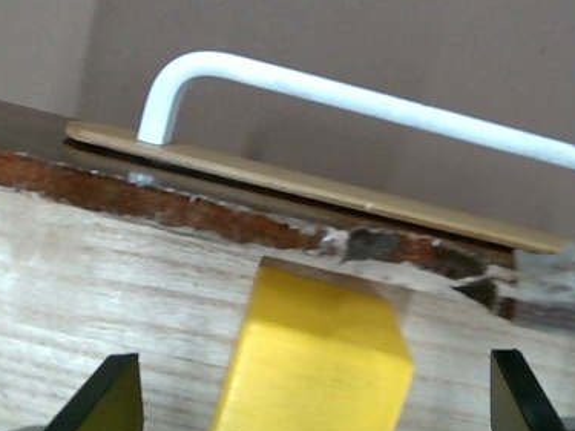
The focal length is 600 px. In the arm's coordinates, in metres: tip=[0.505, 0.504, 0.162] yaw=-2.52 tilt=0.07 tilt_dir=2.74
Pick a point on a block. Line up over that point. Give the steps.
Block: pixel (308, 390)
Where the gripper would land: (315, 362)
Gap right in the picture ≈ -0.002 m
Gap up in the picture ≈ -0.006 m
Picture right, in the arm's axes = (cos(yaw), sin(yaw)) = (cos(-2.52), sin(-2.52)) = (-0.813, -0.582)
Picture up, in the arm's axes = (-sin(yaw), cos(yaw)) = (0.582, -0.813)
Move = gap right × picture right + gap up × picture up = -0.002 × (-0.813, -0.582) + (-0.006) × (0.582, -0.813) = (-0.002, 0.006) m
Target = tip + move = (0.505, 0.504) + (-0.002, 0.006) = (0.503, 0.510) m
Distance to move = √((-0.002)² + 0.006²) = 0.006 m
Already lined up (within 0.02 m)? 0.006 < 0.02, so yes
